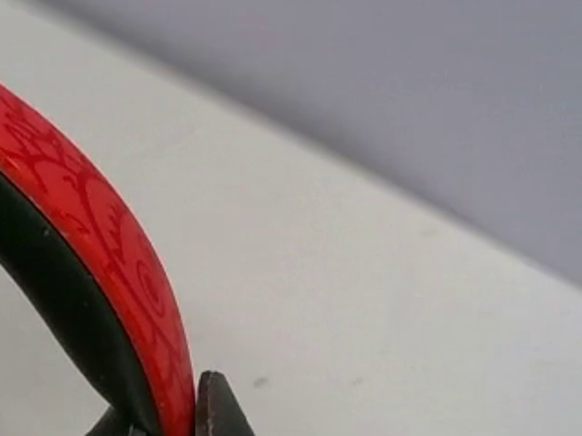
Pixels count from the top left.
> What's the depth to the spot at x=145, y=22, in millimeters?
626 mm
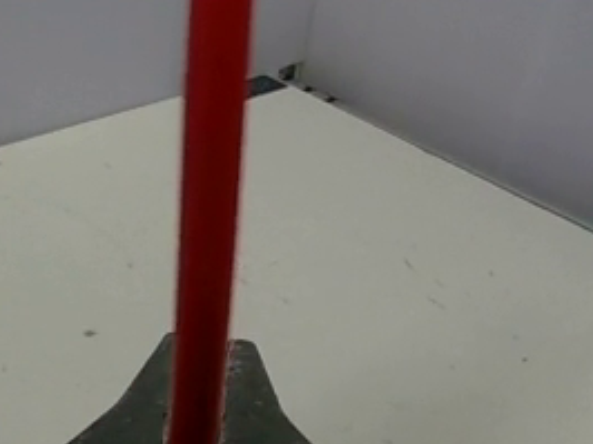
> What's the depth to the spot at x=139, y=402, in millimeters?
111 mm
